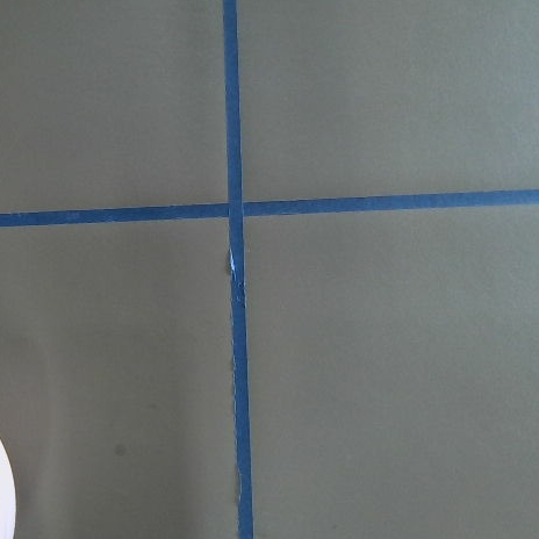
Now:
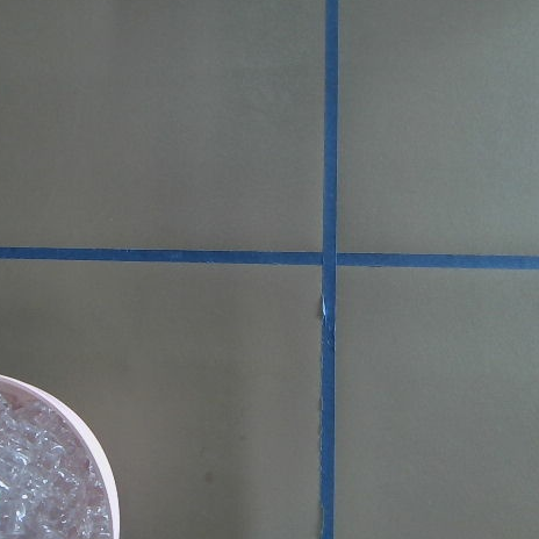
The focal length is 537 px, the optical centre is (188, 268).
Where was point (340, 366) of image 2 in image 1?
[252, 323]
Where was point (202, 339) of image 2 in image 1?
[105, 305]
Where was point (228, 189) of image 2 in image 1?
[125, 141]
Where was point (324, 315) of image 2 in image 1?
[233, 270]
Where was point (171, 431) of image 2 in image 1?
[77, 405]
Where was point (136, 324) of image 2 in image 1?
[33, 293]
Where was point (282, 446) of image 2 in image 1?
[195, 412]
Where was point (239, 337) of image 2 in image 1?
[145, 299]
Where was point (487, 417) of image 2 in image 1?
[404, 365]
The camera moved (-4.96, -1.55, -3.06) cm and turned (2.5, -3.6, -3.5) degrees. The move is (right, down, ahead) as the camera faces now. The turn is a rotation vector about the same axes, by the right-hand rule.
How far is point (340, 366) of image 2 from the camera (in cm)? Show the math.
In image 1: (252, 323)
Lens distortion: small
Without the rotation = (252, 323) rotated by (-2.5, 3.6, 3.5) degrees = (283, 352)
Parallax in x = 283 - 340 = -57 px
Pixels from centre = 283 - 188 = 95 px
Depth = (focal length · move right - pixels from centre · move ahead) / parallax = (537 · (-4.96) - 95 · (-3.06)) / (-57) = (-2663.52 - (-290.7)) / (-57) = -2372.82 / (-57) = 41.6 cm
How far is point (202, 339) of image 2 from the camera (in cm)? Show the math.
In image 1: (105, 305)
Lens distortion: small
Without the rotation = (105, 305) rotated by (-2.5, 3.6, 3.5) degrees = (136, 324)
Parallax in x = 136 - 202 = -66 px
Pixels from centre = 136 - 188 = -52 px
Depth = (focal length · move right - pixels from centre · move ahead) / parallax = (537 · (-4.96) - (-52) · (-3.06)) / (-66) = (-2663.52 - 159.12) / (-66) = -2822.64 / (-66) = 42.8 cm
